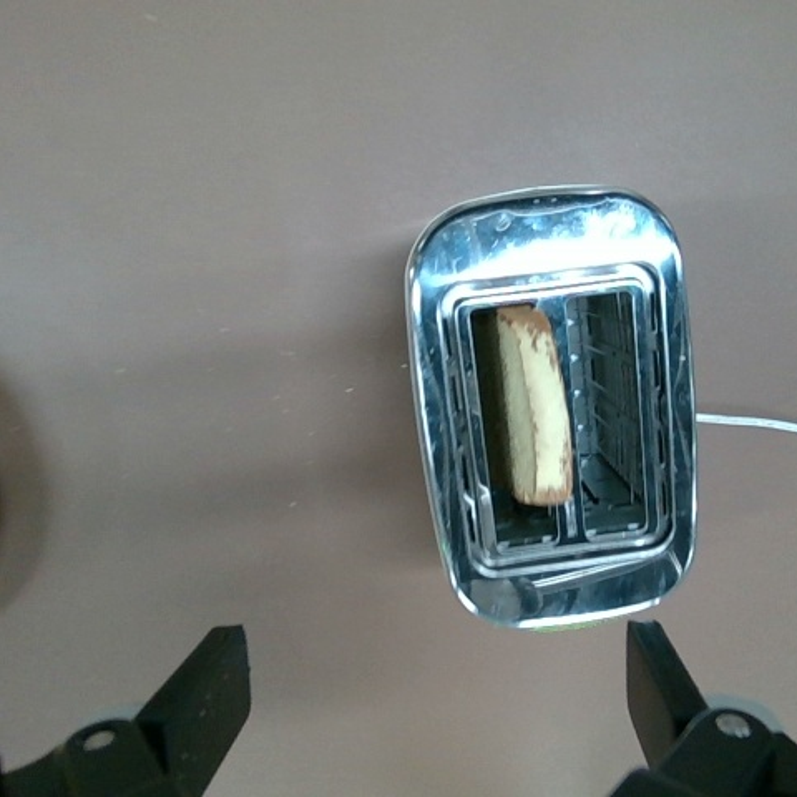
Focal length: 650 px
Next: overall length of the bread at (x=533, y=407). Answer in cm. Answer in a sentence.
Measured along its longest side, the bread at (x=533, y=407) is about 10.3 centimeters.

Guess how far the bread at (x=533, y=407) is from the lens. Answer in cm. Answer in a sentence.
Seen from the camera, the bread at (x=533, y=407) lies at a depth of 31.4 centimeters.

